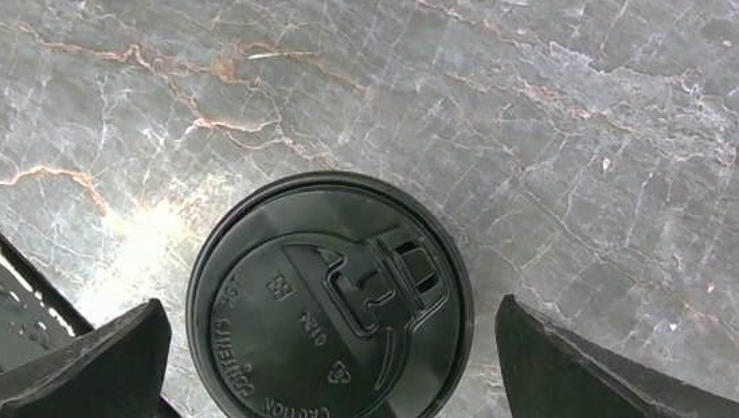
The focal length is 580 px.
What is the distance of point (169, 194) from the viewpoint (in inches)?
10.83

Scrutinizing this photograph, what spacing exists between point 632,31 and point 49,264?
11.64 inches

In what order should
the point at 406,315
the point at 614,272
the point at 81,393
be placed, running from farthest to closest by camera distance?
the point at 614,272, the point at 406,315, the point at 81,393

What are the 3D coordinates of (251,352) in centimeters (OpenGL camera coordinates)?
(-3.5, -4.3, -17.0)

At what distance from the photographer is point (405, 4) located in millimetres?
276

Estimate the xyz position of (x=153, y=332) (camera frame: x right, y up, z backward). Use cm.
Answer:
(-5.1, -2.9, -13.2)

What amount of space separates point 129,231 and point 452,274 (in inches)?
6.91

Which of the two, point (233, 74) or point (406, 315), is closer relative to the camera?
point (406, 315)

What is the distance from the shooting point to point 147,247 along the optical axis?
274 millimetres

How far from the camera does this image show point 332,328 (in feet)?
0.555

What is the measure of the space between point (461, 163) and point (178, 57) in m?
0.143

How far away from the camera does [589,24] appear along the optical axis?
0.274m

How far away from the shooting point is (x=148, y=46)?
0.912 feet

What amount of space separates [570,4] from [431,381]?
0.193 m

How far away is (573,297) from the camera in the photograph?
26.9 centimetres

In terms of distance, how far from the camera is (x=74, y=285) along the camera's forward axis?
27.4 centimetres

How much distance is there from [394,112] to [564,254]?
102 mm

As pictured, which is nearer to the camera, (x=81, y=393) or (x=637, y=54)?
(x=81, y=393)

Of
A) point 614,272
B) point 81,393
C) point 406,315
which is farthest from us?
point 614,272

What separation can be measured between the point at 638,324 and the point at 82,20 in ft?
0.981

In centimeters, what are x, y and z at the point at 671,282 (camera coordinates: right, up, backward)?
(13.6, -3.4, -26.9)

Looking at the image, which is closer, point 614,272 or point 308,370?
point 308,370

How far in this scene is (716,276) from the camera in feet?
0.880
